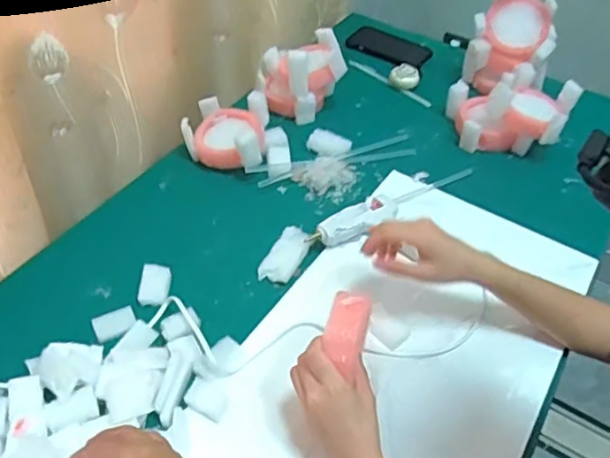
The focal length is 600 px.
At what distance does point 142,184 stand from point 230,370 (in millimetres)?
338

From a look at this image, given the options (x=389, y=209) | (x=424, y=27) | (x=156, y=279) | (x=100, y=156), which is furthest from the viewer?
(x=424, y=27)

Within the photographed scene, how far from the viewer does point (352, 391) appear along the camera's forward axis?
52.8 centimetres

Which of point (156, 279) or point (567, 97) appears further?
point (567, 97)

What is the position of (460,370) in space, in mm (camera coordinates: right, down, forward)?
(168, 153, 655)

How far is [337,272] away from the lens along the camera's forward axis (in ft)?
2.274

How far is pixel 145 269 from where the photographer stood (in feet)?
2.358

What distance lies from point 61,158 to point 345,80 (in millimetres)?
481

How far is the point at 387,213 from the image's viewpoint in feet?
2.589

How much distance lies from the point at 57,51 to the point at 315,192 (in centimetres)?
38.4

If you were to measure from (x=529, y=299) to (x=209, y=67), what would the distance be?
0.672m

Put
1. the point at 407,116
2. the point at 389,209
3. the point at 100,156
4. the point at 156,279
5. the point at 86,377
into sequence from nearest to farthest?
1. the point at 86,377
2. the point at 156,279
3. the point at 389,209
4. the point at 100,156
5. the point at 407,116

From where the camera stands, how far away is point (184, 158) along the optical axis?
2.889 ft

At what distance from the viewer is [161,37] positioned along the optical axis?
0.857 meters

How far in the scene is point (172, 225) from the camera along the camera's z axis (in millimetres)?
781

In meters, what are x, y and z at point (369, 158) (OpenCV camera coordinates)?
(0.097, -0.107, 0.918)

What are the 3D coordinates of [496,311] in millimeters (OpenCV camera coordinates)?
(223, 96, 704)

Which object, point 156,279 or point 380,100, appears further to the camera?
point 380,100

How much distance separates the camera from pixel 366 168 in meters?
0.906

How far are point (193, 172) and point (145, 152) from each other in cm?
12.3

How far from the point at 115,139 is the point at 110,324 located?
328mm

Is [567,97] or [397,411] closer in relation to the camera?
[397,411]

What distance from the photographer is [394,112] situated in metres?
1.018
